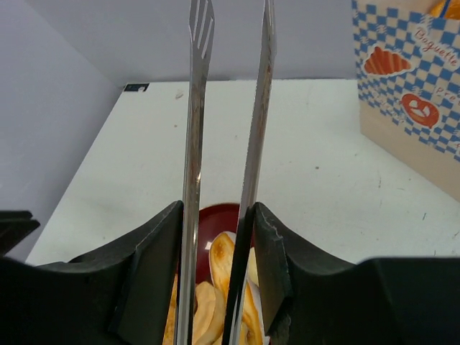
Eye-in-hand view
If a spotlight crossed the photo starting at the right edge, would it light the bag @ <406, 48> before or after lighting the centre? before
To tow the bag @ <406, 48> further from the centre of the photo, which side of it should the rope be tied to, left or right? right
